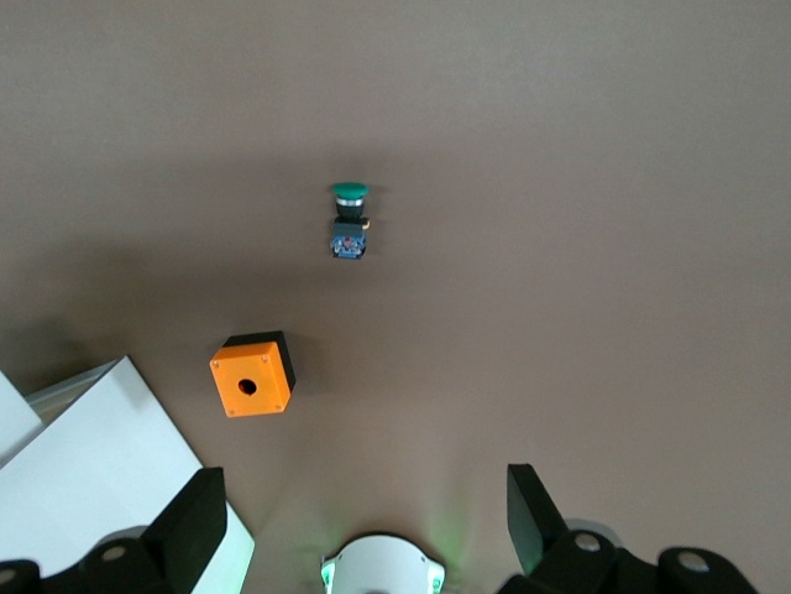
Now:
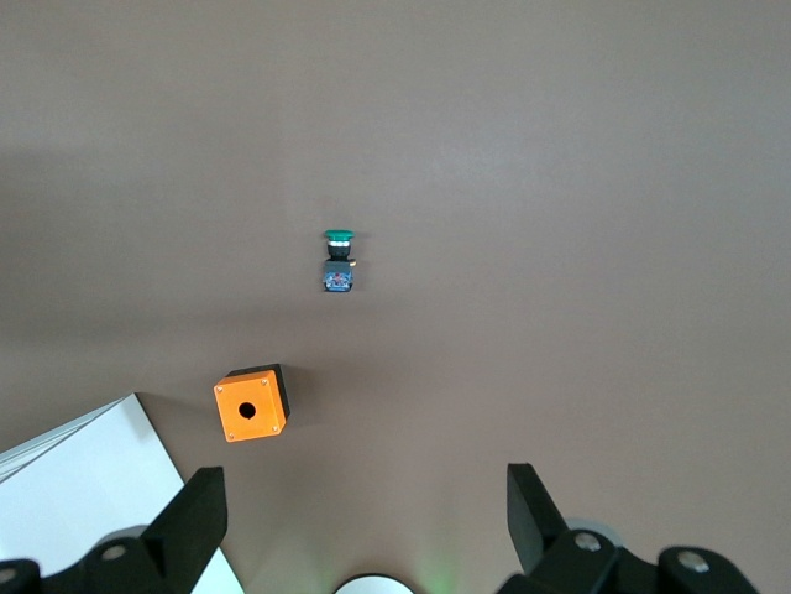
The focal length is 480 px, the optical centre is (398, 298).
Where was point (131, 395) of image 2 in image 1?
[123, 358]
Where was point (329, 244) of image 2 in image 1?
[338, 202]
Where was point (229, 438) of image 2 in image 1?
[229, 413]
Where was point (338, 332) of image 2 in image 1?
[348, 299]
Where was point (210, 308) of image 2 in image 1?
[203, 269]
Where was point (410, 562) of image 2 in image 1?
[420, 523]
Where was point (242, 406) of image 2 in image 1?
[242, 382]
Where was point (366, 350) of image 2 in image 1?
[380, 320]
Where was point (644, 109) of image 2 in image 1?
[756, 32]
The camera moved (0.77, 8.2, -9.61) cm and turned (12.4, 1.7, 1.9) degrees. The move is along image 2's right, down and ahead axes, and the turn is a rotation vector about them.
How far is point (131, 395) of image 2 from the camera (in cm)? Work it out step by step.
Match in image 1: (123, 358)
Lens distortion: small
Corrected for the turn = (123, 358) rotated by (-12.4, -1.7, -1.9) degrees = (92, 481)
Shift in y = 481 - 395 = 86 px
Pixels from centre = 481 - 298 = 183 px
Depth = (focal length · move down - pixels from centre · move ahead) / shift = (480 · 8.2 - 183 · (-9.61)) / 86 = (3936 - (-1758.63)) / 86 = 5694.63 / 86 = 66.2 cm
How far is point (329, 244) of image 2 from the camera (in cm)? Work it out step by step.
Match in image 1: (338, 202)
Lens distortion: small
Corrected for the turn = (338, 202) rotated by (-12.4, -1.7, -1.9) degrees = (323, 309)
Shift in y = 309 - 244 = 65 px
Pixels from centre = 309 - 298 = 11 px
Depth = (focal length · move down - pixels from centre · move ahead) / shift = (480 · 8.2 - 11 · (-9.61)) / 65 = (3936 - (-105.71)) / 65 = 4041.71 / 65 = 62.2 cm
